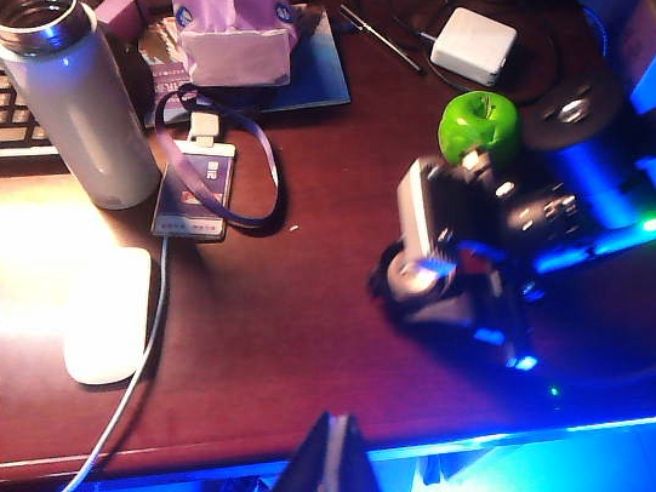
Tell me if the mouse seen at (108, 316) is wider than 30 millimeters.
Yes
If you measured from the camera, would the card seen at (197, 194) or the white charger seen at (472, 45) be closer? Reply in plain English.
Between the card seen at (197, 194) and the white charger seen at (472, 45), the one closer to the camera is the card.
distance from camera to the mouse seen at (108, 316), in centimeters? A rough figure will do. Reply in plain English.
The depth of the mouse seen at (108, 316) is 44 centimeters.
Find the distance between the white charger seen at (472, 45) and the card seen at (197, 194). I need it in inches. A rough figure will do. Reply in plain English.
The 3D distance between the white charger seen at (472, 45) and the card seen at (197, 194) comes to 13 inches.
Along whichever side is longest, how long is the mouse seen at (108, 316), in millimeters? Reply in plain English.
End to end, the mouse seen at (108, 316) spans about 113 millimeters.
